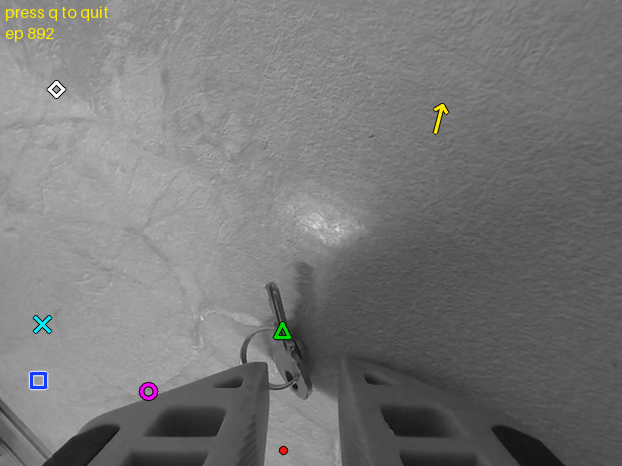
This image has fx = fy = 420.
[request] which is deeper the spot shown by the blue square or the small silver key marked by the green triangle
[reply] spot shown by the blue square
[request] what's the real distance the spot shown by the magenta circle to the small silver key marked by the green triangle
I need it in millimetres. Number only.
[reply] 73
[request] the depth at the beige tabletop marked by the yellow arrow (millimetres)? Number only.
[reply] 67
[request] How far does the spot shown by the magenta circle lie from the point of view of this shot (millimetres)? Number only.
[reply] 139
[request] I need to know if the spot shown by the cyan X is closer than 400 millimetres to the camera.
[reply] Yes.
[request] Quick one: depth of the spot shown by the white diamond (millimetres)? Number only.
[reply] 116
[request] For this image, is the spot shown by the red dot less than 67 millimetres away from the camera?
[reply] No.
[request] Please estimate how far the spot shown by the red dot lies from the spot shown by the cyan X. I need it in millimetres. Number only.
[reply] 116
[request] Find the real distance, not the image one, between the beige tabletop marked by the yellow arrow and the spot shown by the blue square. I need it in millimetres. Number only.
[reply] 206
